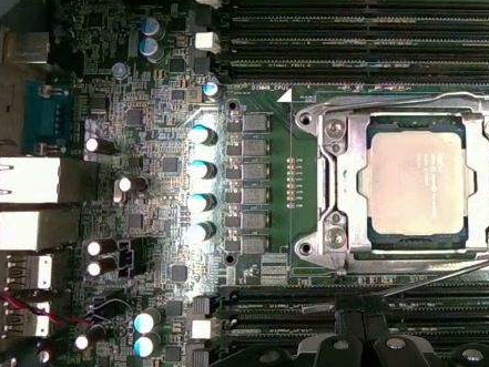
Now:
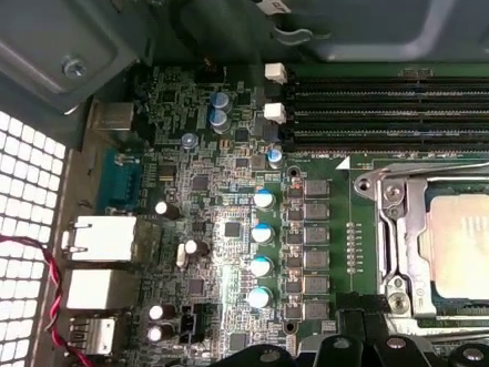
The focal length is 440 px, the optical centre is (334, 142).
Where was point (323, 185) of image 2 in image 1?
[261, 120]
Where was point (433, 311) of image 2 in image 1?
[368, 245]
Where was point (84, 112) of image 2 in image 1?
out of view
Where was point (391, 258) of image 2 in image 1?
[330, 195]
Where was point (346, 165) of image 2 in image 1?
[288, 98]
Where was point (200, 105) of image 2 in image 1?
[130, 31]
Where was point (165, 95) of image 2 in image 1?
[92, 19]
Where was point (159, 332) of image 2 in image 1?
[98, 267]
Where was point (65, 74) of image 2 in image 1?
out of view
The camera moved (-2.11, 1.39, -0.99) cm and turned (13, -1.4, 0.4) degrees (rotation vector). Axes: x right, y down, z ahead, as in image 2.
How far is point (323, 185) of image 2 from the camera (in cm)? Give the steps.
Same point in image 1: (261, 120)
Lens distortion: small
Corrected for the turn = (261, 120) rotated by (-13, 1.4, -0.4) degrees = (271, 221)
Disparity in x = 271 − 323 = -52 px
Pixels from centre = 271 − 334 = -63 px
Depth = (focal length × move right − pixels from centre × move ahead) ÷ disparity = (440 × (-2.11) − (-63) × (-0.99)) ÷ (-52) = (-928.4 − 62.37) ÷ (-52) = -990.77 ÷ (-52) = 19.1 cm
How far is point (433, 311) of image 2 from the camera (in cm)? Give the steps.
Same point in image 1: (368, 245)
Lens distortion: small
Corrected for the turn = (368, 245) rotated by (-13, 1.4, -0.4) degrees = (383, 358)
Disparity in x = 383 − 433 = -50 px
Pixels from centre = 383 − 334 = 49 px
Depth = (focal length × move right − pixels from centre × move ahead) ÷ disparity = (440 × (-2.11) − 49 × (-0.99)) ÷ (-50) = (-928.4 − (-48.51)) ÷ (-50) = -879.89 ÷ (-50) = 17.6 cm
